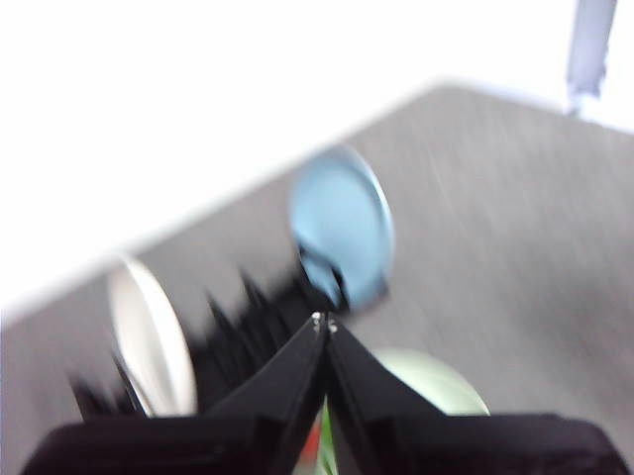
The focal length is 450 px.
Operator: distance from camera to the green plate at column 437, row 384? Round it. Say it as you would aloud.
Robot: Twenty inches.
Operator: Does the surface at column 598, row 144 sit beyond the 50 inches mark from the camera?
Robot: No.
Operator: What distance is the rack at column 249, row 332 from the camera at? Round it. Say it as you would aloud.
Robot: Twenty-four inches.
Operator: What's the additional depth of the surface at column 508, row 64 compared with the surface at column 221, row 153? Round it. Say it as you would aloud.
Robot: Nineteen inches.
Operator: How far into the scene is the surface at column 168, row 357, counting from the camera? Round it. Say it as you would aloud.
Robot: Seventeen inches.
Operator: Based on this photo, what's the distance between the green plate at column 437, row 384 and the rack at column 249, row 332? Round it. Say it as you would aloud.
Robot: Ten inches.
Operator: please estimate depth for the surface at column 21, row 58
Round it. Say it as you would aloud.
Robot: Twenty-five inches.
